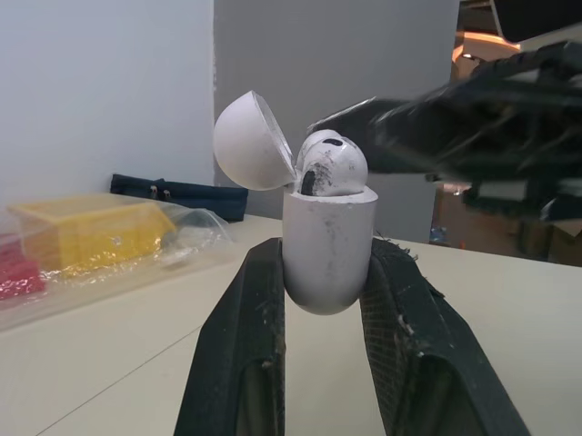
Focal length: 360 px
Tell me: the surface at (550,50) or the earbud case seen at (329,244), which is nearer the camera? Looks like the earbud case seen at (329,244).
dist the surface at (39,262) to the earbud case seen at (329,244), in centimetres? Estimated: 43.7 centimetres.
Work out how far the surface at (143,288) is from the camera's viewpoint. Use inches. I'd estimate 15.3 inches.
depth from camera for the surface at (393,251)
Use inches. Around 3.2 inches.
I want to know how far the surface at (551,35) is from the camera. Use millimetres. I'd estimate 129 millimetres.
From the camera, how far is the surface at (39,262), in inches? 15.7 inches.
